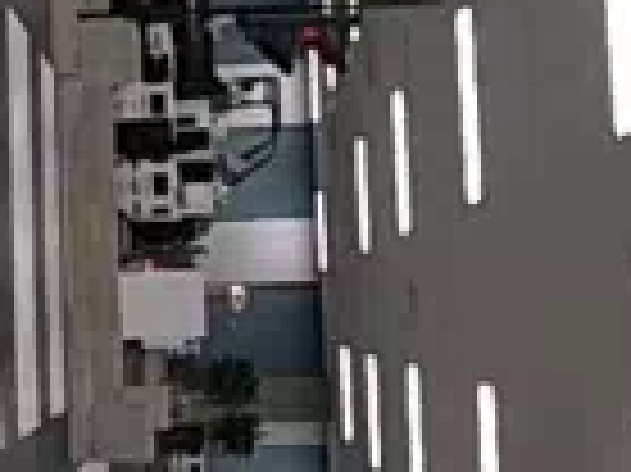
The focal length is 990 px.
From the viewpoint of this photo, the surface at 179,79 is 33 ft away.
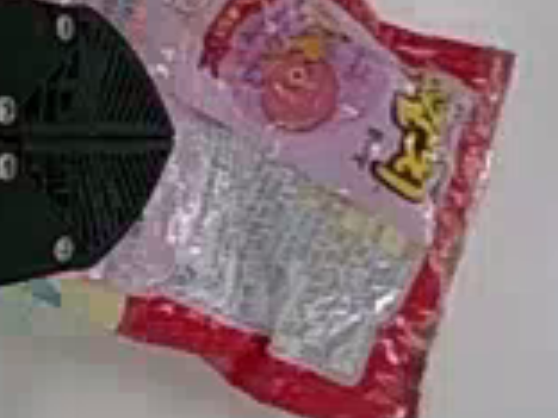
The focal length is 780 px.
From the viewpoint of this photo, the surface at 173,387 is 1 ft away.
